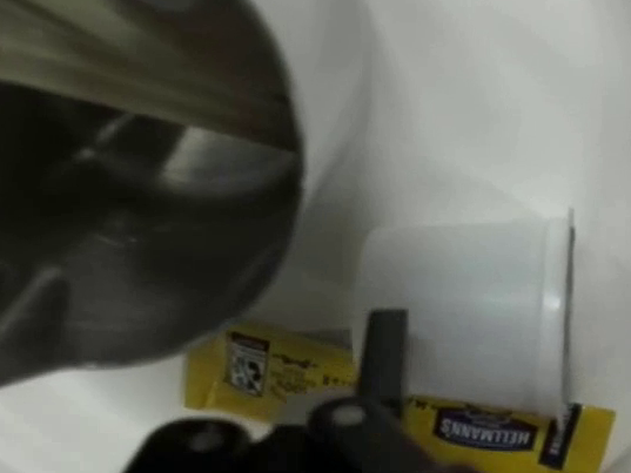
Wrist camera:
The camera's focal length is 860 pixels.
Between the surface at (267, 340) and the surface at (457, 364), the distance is 5.1 centimeters.
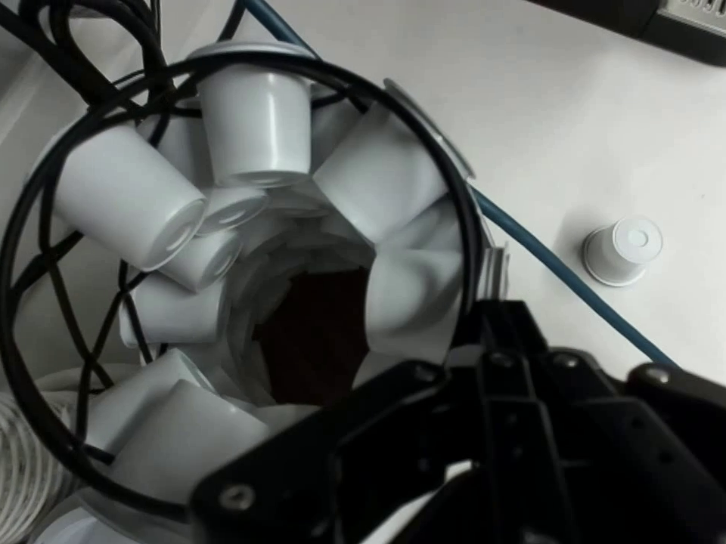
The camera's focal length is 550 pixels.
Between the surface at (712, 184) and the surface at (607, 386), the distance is 41.3 centimeters.
